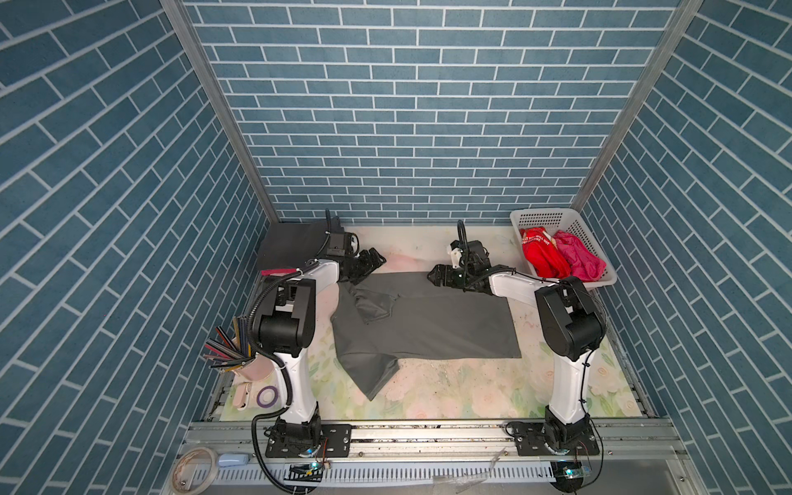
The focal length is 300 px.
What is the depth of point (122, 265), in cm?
59.1
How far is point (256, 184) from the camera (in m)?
1.081
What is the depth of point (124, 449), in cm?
60.0
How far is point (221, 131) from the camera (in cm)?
91.4
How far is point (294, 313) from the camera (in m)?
0.546
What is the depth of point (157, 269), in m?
0.675
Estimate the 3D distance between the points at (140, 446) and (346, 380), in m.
0.443
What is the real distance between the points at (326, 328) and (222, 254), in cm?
38.3
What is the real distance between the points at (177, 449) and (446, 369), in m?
0.700
